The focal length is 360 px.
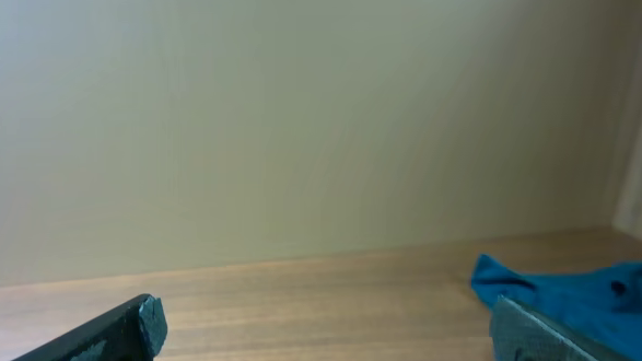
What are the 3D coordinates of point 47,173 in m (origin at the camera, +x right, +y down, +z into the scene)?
(-0.466, -0.012, 0.609)

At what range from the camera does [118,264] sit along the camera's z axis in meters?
0.67

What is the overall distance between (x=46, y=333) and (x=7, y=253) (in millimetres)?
230

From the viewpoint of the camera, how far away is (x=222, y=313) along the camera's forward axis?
20.87 inches

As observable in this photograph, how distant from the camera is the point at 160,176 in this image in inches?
24.26

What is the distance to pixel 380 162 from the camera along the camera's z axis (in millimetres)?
618

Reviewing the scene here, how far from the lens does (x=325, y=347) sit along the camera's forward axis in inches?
17.40

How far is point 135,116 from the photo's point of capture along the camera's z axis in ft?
1.91

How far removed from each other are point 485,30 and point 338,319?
49.5 cm

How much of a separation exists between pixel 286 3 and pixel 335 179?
291 millimetres

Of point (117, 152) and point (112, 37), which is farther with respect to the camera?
point (117, 152)

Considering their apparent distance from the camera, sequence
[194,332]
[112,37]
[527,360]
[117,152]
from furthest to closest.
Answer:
[117,152]
[112,37]
[194,332]
[527,360]

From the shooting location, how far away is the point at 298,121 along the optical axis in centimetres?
59.3

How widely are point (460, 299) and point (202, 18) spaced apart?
0.56 meters

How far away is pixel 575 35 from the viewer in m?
0.56

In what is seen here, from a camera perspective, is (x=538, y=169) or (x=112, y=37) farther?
(x=538, y=169)

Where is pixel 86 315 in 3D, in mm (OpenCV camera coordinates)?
(-369, 213, 560)

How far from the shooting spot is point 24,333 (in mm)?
534

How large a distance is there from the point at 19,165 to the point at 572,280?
89.0 centimetres

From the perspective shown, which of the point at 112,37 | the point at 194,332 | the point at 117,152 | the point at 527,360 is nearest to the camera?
the point at 527,360

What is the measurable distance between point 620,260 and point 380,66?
0.50m

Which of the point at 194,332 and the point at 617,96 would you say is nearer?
the point at 194,332

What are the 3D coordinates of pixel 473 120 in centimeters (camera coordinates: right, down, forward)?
(25.9, -10.2, 59.8)
